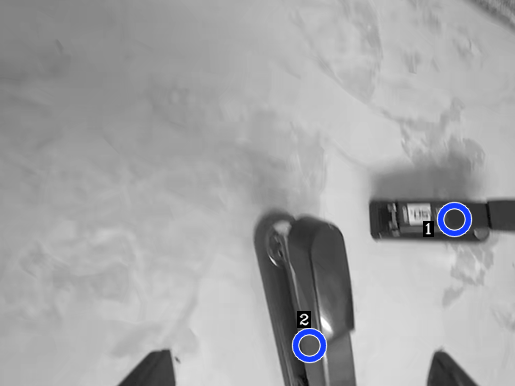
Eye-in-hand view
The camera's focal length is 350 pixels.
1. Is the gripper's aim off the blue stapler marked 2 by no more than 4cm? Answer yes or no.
No
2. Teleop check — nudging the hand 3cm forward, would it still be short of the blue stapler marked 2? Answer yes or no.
Yes
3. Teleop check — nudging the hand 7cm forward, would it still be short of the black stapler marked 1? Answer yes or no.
Yes
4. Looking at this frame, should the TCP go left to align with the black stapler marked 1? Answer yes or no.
No
